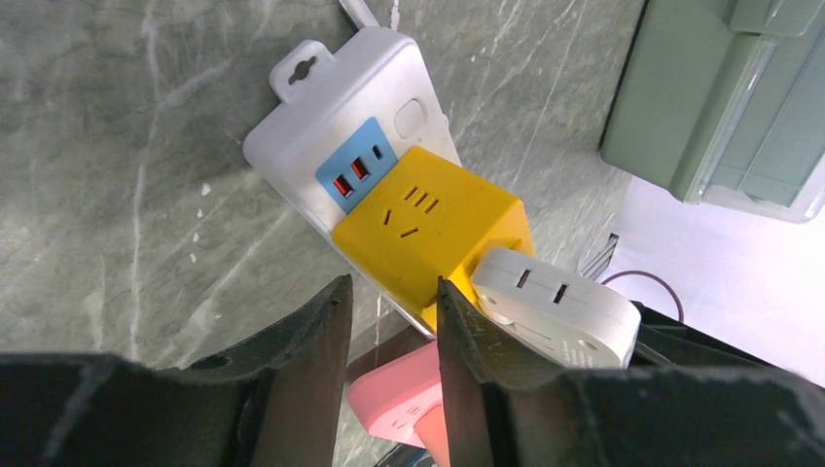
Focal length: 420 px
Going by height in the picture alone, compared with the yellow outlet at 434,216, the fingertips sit lower.
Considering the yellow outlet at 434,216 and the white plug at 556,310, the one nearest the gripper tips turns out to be the yellow outlet.
